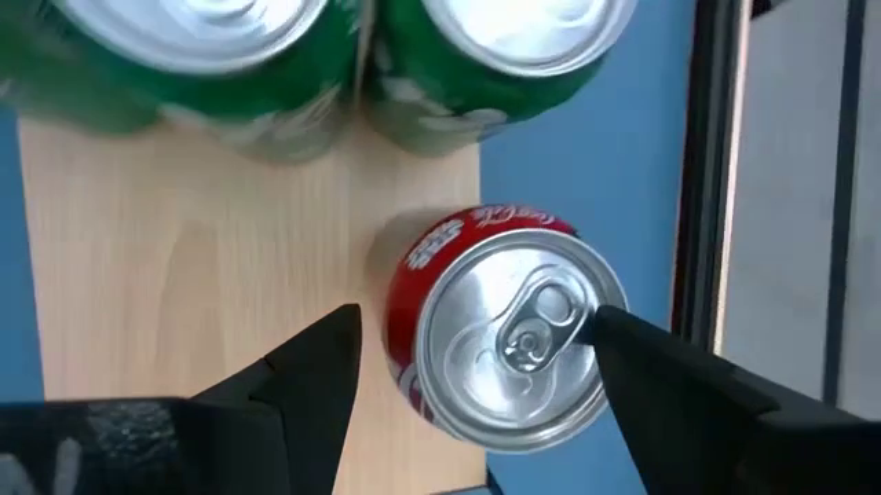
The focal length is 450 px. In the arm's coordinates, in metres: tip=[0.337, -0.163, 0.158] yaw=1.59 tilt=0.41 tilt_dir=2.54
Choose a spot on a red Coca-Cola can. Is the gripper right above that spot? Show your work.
Red Coca-Cola can: pixel (503, 330)
Where the gripper would land: (489, 325)
Gap right in the picture ≈ 0.003 m
Gap up in the picture ≈ -0.001 m
Picture right, in the arm's axes = (cos(yaw), sin(yaw)) = (cos(1.59), sin(1.59)) = (-0.019, 1.000)
Picture up, in the arm's axes = (-sin(yaw), cos(yaw)) = (-1.000, -0.019)
Move = gap right * picture right + gap up * picture up = 0.003 * (-0.019, 1.000) + (-0.001) * (-1.000, -0.019) = (0.001, 0.003) m
Target = tip + move = (0.337, -0.163) + (0.001, 0.003) = (0.338, -0.160) m
Distance to move = sqrt(0.001^2 + 0.003^2) = 0.003 m
Lined up (within 0.02 m)? 0.003 < 0.02, so yes
